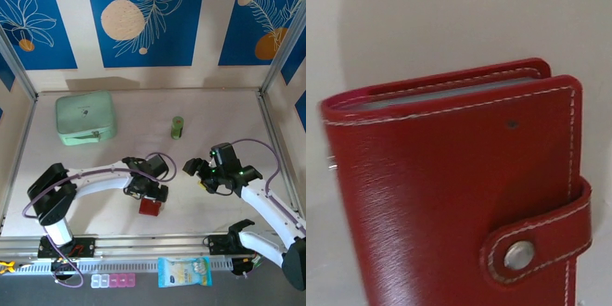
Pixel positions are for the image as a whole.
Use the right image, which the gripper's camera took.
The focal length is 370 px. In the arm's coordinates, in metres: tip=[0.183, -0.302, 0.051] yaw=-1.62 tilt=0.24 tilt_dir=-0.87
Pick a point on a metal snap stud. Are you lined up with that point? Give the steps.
Metal snap stud: at (519, 255)
Where the gripper would land: (446, 214)
Offset right in the picture: about 0.022 m
Offset up in the picture: about -0.016 m
Picture right, in the arm's axes = (cos(yaw), sin(yaw)) = (cos(-1.62), sin(-1.62)) = (-0.049, -0.999)
Picture up, in the arm's axes = (-sin(yaw), cos(yaw)) = (0.999, -0.049)
Move = offset right * picture right + offset up * picture up = 0.022 * (-0.049, -0.999) + (-0.016) * (0.999, -0.049) = (-0.017, -0.021) m
Goal = tip + move = (0.183, -0.302) + (-0.017, -0.021) = (0.166, -0.323) m
Length of the move = sqrt((-0.017)^2 + (-0.021)^2) = 0.027 m
Lined up (within 0.02 m)? 0.027 >= 0.02, so no
